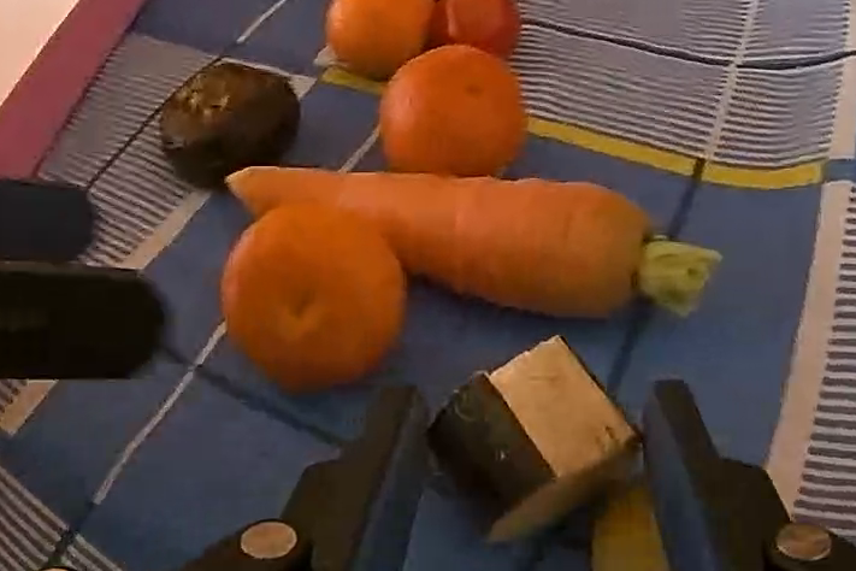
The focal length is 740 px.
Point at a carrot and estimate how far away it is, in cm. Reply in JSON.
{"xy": [572, 251], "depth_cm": 15.7}
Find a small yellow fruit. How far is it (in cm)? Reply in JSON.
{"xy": [625, 543], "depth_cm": 12.4}
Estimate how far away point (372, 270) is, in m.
0.15
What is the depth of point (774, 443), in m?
0.14
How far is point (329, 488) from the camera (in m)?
0.09
